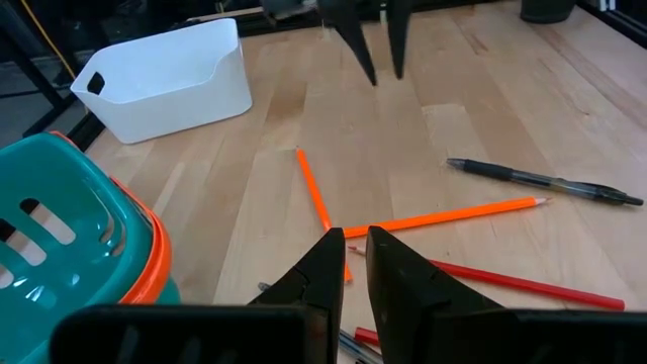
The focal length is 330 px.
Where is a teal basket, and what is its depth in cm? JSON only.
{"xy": [86, 274], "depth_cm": 27.9}
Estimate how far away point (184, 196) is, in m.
0.33
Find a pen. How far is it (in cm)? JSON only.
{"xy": [598, 192], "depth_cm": 25.1}
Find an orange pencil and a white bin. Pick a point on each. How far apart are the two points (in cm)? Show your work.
Orange pencil: at (524, 202), depth ≈ 25.9 cm
White bin: at (189, 99), depth ≈ 39.1 cm
Difference across the image ≈ 34.2 cm
Depth difference = 39.1 - 25.9 = 13.2 cm
Total distance = sqrt(difference across the image^2 + depth difference^2) = sqrt(34.2^2 + 13.2^2) = 36.7 cm
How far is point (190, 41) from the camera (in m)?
0.46
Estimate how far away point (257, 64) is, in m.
0.53
